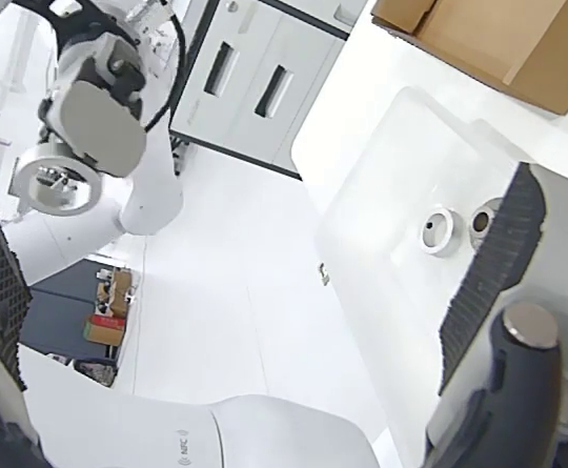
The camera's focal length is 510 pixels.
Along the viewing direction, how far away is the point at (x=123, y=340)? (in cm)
532.8 cm
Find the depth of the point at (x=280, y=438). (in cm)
53.3 cm
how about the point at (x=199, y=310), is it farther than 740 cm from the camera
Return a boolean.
false
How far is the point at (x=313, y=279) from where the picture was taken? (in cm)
239.1 cm
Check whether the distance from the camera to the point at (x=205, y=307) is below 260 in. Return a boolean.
true
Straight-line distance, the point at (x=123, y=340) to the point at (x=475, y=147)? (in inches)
209.7 in
